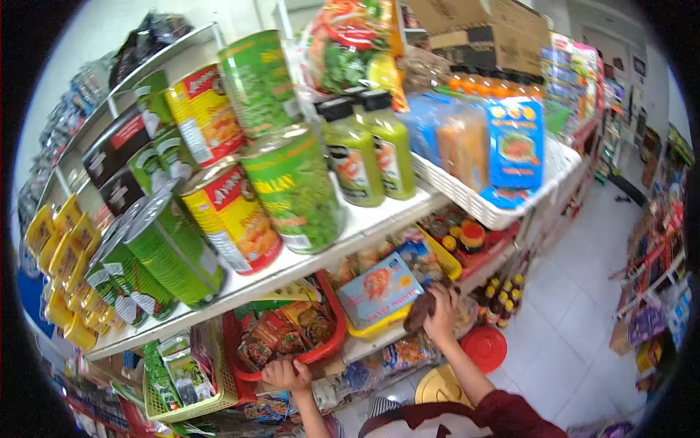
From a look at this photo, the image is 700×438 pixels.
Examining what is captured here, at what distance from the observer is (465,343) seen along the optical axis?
1.00 meters

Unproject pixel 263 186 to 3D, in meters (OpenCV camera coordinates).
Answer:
(-0.082, -0.029, 0.182)

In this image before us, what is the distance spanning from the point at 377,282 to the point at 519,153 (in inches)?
15.12

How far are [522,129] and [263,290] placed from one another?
336mm

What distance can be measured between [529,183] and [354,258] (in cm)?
44.4

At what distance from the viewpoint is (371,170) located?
9.43 inches

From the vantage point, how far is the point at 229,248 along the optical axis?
0.20 metres

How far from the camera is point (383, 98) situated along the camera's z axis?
0.693ft

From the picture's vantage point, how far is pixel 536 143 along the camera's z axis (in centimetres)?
17.9

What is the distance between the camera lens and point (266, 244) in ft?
0.71

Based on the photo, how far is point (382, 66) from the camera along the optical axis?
0.960ft

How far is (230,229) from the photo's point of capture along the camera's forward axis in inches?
7.29

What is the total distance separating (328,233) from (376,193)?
75mm

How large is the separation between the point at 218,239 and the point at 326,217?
11.1 cm

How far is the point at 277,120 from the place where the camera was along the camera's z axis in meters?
0.21

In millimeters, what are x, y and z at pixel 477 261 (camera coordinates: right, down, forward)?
(305, 104, 514)

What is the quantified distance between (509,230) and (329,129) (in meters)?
0.63

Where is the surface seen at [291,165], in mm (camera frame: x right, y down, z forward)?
(-54, -45, 176)
